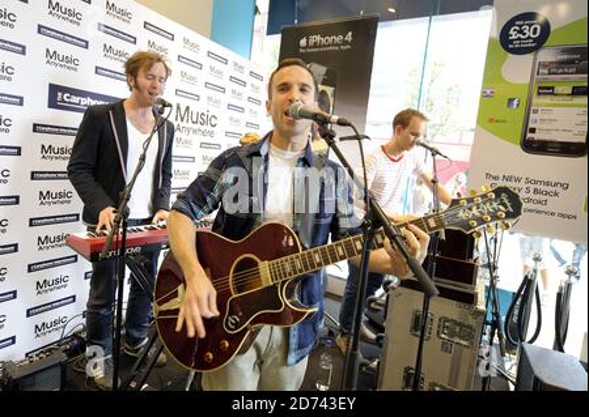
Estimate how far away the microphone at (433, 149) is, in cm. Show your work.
Opposite edges: (416, 140), (450, 160)
True size across the view ≈ 24.3 cm
Size in the image = √((450 − 416)² + (160 − 140)²) = 39 px
Focal length ≈ 390 px
Distance from the camera = focal length × true size ÷ size in the image = 390 × 24.3 ÷ 39 = 243.0 cm
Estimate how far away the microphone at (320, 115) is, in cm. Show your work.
Opposite edges: (290, 104), (351, 126)
True size across the view ≈ 20.1 cm
Size in the image = √((351 − 290)² + (126 − 104)²) = 65 px
Distance from the camera = focal length × true size ÷ size in the image = 390 × 20.1 ÷ 65 = 120.6 cm
